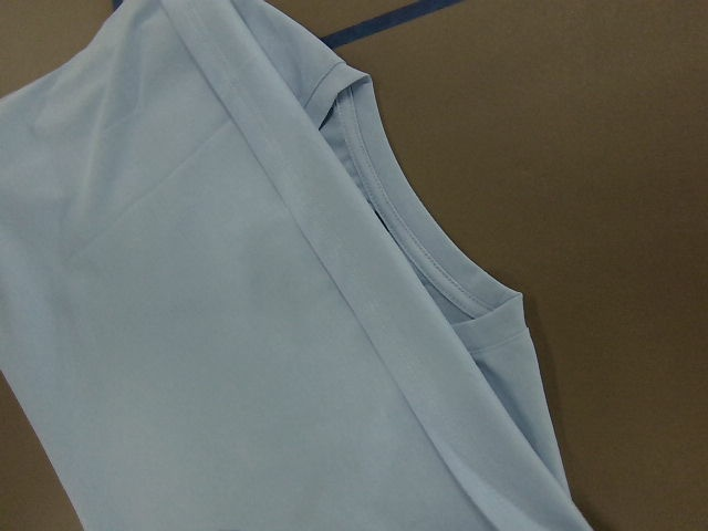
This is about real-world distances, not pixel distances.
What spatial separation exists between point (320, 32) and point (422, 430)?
0.824 feet

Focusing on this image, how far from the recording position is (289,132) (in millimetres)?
322

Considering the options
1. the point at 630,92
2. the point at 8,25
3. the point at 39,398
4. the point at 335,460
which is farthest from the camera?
the point at 8,25

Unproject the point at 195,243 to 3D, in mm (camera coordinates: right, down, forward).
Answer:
(-109, -14, 349)

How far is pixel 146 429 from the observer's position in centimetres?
35.6

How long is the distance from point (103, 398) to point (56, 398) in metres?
0.045

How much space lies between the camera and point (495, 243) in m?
0.282

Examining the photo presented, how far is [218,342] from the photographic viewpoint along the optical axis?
1.116ft

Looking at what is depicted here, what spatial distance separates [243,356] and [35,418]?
19.1 centimetres

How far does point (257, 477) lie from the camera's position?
0.326 meters

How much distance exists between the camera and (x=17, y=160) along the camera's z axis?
41.3 cm

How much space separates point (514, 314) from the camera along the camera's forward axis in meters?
0.275

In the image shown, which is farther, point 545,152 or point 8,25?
point 8,25

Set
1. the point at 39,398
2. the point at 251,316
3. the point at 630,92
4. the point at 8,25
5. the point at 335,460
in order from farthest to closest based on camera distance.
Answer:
the point at 8,25, the point at 39,398, the point at 251,316, the point at 335,460, the point at 630,92

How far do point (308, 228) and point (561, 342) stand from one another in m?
0.159

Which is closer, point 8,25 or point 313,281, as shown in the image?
point 313,281

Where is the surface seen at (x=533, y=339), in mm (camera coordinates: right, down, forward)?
(95, 40, 273)

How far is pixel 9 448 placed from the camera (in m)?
0.410

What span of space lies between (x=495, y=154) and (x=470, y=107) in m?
0.031

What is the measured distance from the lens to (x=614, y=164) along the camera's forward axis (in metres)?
0.263

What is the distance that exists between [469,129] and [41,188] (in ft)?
1.091

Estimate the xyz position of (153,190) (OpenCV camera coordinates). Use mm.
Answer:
(-144, -52, 365)

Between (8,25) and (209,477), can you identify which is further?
(8,25)
